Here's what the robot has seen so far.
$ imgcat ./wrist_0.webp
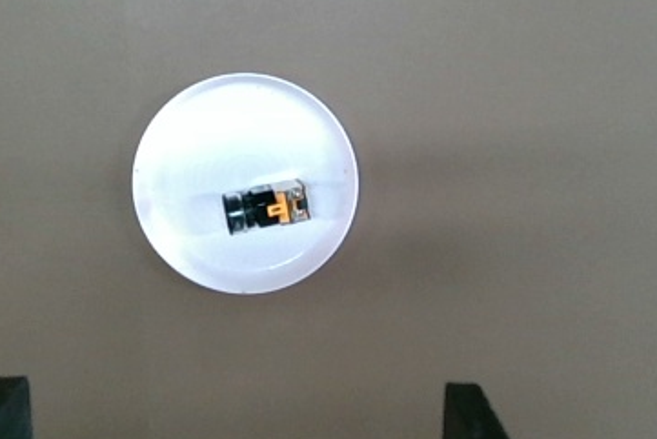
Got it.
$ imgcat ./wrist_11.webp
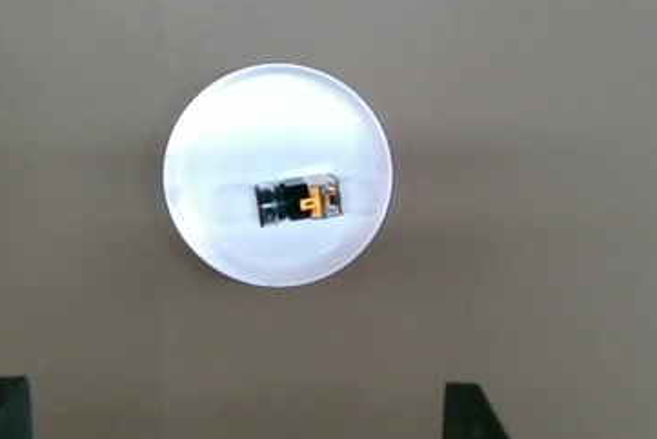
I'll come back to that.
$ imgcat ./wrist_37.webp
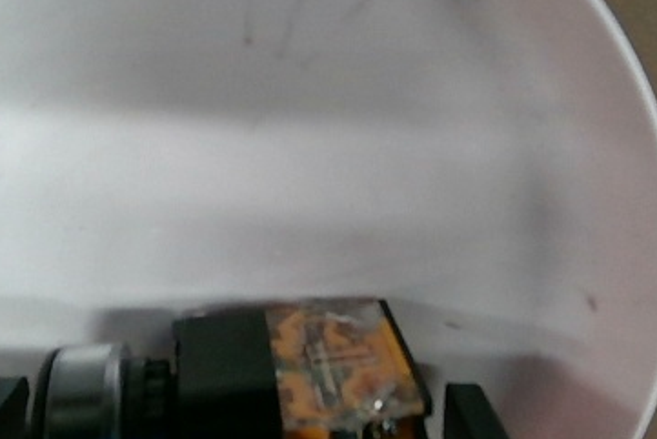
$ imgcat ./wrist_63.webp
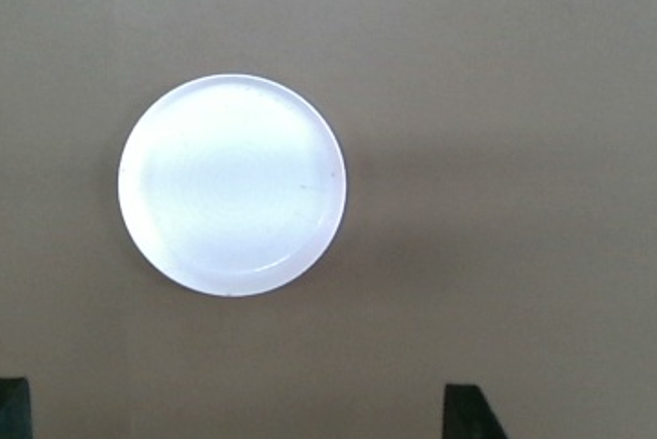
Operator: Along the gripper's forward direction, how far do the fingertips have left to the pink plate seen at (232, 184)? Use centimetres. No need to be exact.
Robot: around 43 cm
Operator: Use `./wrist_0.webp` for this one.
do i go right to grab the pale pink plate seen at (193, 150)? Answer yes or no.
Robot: no
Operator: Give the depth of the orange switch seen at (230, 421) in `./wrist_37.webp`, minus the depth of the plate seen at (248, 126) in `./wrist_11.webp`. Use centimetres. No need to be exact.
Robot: -46 cm
